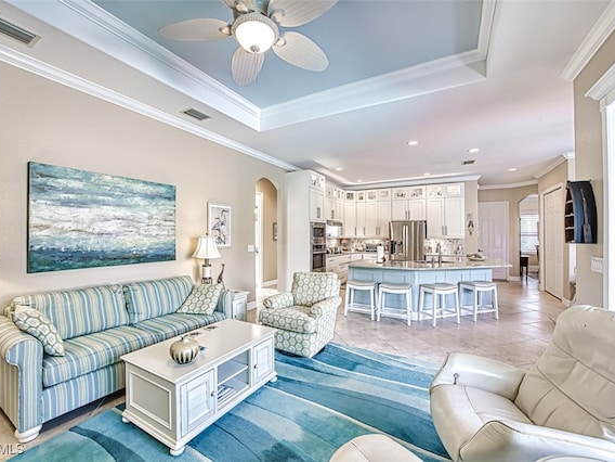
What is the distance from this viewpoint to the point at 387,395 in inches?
98.7

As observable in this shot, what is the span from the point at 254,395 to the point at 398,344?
200 cm

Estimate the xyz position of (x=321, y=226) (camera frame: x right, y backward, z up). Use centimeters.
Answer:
(30, -674, 11)

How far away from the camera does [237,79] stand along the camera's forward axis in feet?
7.98

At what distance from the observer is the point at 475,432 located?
1.37 m

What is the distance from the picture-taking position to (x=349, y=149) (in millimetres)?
5203

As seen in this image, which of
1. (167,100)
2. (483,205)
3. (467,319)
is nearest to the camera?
(167,100)

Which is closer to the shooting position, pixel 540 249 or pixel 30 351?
pixel 30 351

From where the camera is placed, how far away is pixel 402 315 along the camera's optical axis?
191 inches

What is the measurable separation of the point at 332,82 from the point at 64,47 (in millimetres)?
2505

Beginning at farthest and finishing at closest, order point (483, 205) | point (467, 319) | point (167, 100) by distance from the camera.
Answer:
1. point (483, 205)
2. point (467, 319)
3. point (167, 100)

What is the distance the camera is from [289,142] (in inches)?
188

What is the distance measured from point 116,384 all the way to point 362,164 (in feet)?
18.1

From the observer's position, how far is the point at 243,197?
16.9 feet

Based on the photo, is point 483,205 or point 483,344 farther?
point 483,205

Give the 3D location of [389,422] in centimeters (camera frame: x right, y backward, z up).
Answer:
(58, -215, -137)

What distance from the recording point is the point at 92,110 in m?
2.99

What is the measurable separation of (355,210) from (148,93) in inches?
254

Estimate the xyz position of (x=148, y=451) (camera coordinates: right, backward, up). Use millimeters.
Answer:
(-993, -1812, -1377)

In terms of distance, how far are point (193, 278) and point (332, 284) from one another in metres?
1.98

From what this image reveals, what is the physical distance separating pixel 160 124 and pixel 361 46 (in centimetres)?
255

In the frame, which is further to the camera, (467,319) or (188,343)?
(467,319)

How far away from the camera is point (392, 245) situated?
26.5 feet
